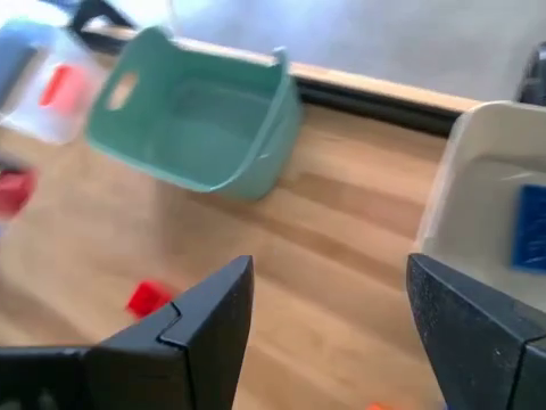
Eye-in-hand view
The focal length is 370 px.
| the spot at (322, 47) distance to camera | 56.7 in |
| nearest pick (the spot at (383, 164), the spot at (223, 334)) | the spot at (223, 334) |
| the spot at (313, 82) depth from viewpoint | 14.9 in |
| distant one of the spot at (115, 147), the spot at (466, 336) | the spot at (115, 147) |
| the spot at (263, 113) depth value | 16.1 in |
